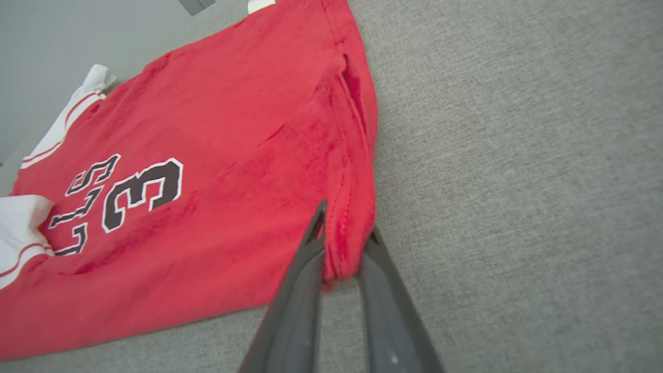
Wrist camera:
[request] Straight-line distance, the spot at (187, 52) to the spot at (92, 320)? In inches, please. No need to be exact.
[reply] 9
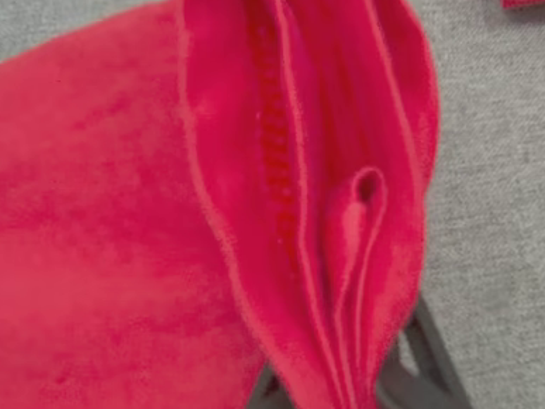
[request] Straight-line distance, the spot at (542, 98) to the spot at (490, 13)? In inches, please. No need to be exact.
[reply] 1
